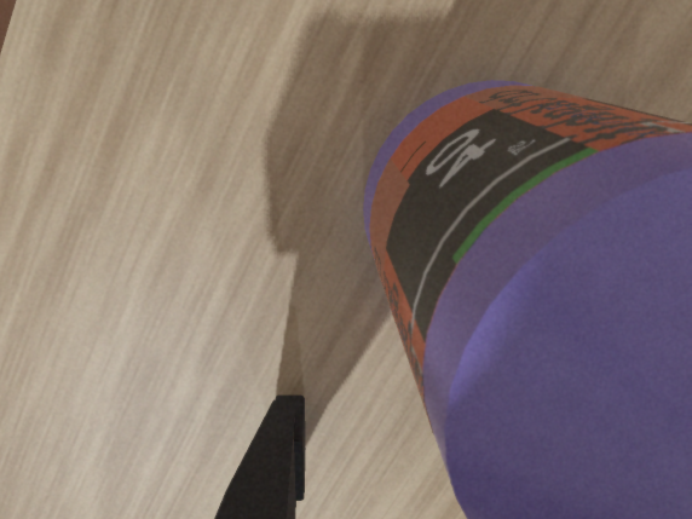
What is the current distance between the fingertips and the bottle?
1. 0.12 metres
2. 0.07 metres
Answer: 1
